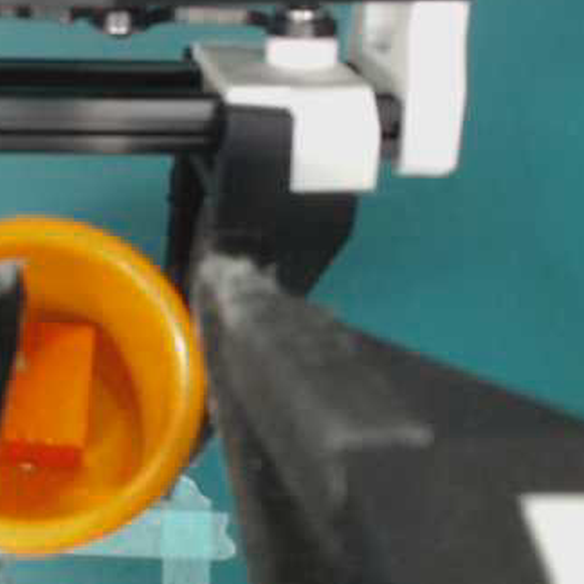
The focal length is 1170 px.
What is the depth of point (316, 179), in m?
0.190
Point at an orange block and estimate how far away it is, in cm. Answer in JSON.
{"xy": [49, 393], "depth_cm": 20.9}
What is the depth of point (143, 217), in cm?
32.4
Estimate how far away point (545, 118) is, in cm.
34.2
